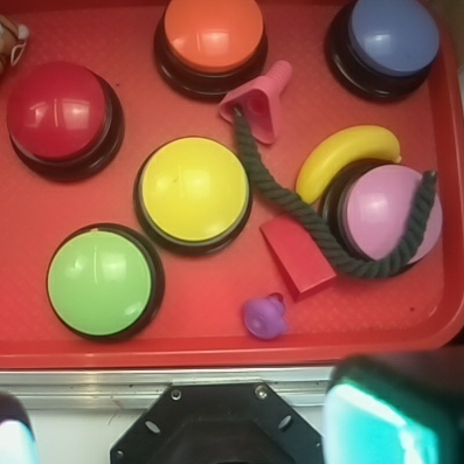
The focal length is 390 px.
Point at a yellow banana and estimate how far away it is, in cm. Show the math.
Pixel: (344, 157)
Edges: (295, 183), (393, 133)
Apparent size = √((393 − 295)² + (183 − 133)²) = 110 px
Physical size ≈ 8.0 cm
Depth = focal length × physical size ÷ apparent size = 390 × 8.0 ÷ 110 = 28.4 cm
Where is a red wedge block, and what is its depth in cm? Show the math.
Pixel: (295, 256)
Edges: (278, 218), (316, 287)
Apparent size = √((316 − 278)² + (287 − 218)²) = 79 px
Physical size ≈ 5.9 cm
Depth = focal length × physical size ÷ apparent size = 390 × 5.9 ÷ 79 = 29.1 cm
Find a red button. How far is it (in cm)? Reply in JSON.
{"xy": [57, 111], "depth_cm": 25.6}
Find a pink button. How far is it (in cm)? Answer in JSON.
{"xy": [389, 213], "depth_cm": 25.5}
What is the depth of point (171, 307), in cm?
29.1
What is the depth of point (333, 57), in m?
0.29
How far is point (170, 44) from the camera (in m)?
0.27
